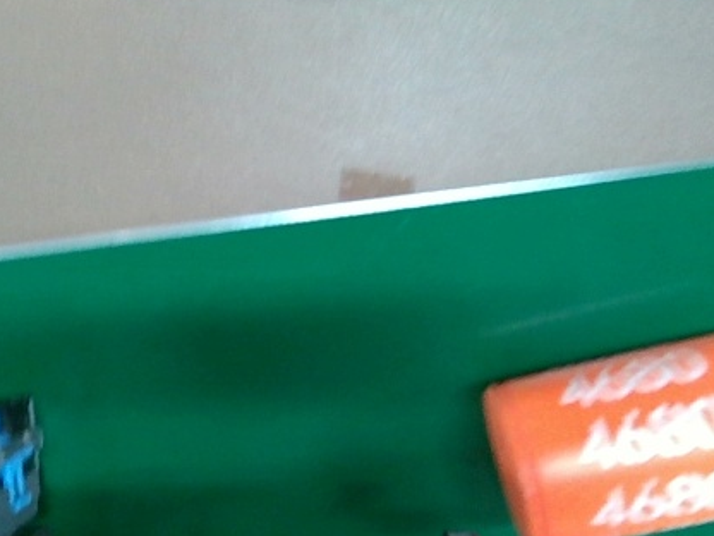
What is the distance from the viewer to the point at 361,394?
7.82 inches

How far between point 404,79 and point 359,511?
15.9 cm

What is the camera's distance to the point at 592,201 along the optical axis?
19.3cm

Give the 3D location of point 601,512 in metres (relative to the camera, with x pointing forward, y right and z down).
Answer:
(0.173, 0.063, 0.063)

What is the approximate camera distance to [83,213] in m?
0.266

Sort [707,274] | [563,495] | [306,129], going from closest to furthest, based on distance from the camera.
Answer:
[563,495]
[707,274]
[306,129]

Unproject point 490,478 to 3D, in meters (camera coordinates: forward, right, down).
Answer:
(0.201, 0.040, 0.063)

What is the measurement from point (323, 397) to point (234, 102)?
0.419 feet

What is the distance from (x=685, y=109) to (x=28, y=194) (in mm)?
259

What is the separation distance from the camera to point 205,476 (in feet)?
0.661

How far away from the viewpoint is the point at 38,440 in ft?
0.654

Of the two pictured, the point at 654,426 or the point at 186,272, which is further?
the point at 186,272

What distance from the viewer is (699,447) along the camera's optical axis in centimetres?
17.3

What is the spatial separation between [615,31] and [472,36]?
0.170 ft

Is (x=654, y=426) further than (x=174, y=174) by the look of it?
No

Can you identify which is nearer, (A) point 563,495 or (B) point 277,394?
(A) point 563,495

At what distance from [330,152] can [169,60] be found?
73mm

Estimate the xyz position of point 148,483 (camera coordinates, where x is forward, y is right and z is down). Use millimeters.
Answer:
(202, -66, 68)

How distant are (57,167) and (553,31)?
0.201 meters

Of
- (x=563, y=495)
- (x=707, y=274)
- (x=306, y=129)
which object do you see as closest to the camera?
(x=563, y=495)

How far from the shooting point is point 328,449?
0.657 ft

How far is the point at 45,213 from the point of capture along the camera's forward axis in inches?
10.48

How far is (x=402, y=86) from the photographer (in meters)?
0.261
